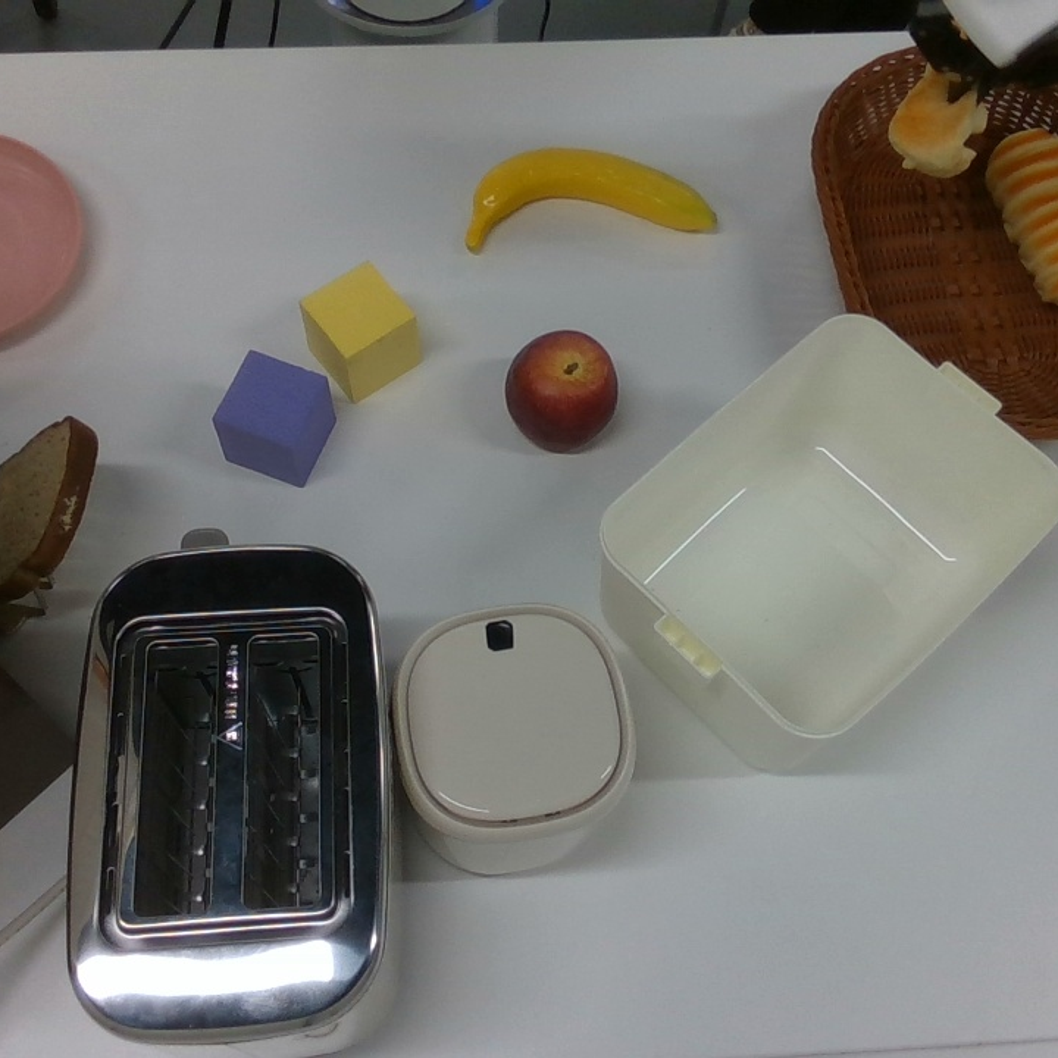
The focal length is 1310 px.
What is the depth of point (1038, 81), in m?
0.846
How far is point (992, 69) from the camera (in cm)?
85.7
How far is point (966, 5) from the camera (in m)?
0.691
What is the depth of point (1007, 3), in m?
0.684
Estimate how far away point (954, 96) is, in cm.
88.7
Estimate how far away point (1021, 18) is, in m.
0.683
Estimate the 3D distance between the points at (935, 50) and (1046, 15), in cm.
15.6
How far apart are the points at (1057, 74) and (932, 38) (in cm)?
8.6
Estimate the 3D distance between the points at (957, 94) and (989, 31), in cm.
20.5
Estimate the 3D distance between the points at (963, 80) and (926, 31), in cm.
7.5
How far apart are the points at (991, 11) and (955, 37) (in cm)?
17.1
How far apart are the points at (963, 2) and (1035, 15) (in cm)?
3.7
